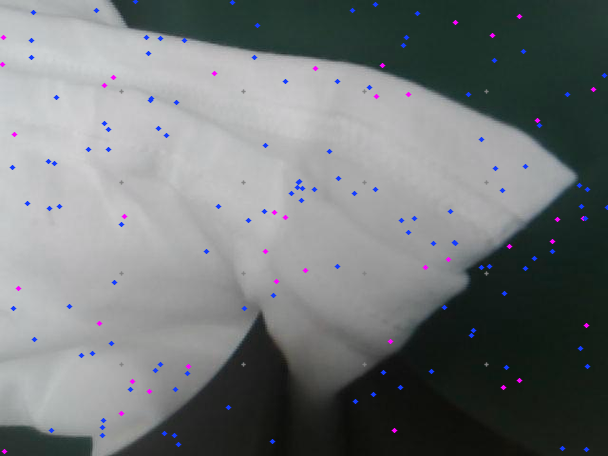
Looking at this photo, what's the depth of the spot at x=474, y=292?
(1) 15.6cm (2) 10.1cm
2

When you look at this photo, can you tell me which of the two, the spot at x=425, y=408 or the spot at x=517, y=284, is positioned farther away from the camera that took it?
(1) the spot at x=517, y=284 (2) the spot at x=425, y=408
1

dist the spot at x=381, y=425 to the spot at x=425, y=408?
0.9cm

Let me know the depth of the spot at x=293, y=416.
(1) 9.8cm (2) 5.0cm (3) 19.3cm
1

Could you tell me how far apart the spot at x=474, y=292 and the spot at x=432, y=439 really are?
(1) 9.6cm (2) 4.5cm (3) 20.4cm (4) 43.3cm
2

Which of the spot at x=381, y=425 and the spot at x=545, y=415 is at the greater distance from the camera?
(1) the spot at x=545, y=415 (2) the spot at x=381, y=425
1

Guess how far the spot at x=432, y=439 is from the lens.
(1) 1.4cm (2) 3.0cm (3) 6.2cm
3

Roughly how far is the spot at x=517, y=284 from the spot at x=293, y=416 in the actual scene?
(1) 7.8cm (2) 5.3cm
2

